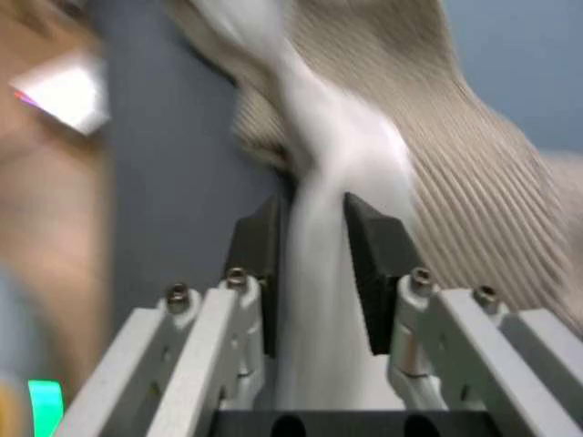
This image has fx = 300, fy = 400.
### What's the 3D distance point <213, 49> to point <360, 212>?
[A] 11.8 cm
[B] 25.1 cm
B

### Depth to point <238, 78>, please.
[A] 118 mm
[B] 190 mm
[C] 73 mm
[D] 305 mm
D

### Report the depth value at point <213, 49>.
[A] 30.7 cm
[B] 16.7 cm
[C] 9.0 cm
A

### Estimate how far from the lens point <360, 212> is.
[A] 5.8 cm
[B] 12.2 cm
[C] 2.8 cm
B

